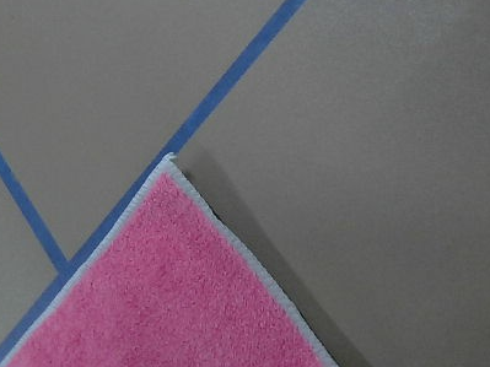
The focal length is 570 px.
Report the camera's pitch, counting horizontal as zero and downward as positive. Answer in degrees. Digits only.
59
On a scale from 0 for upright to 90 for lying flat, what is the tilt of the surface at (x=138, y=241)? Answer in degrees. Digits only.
88
